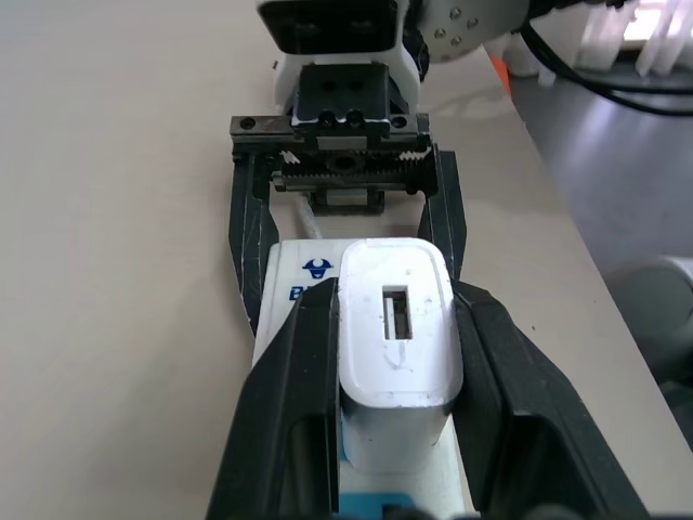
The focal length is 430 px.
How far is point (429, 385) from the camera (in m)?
0.076
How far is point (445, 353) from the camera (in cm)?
8.0
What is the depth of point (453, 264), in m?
0.152
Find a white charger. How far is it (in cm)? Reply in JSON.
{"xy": [401, 356], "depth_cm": 8.0}
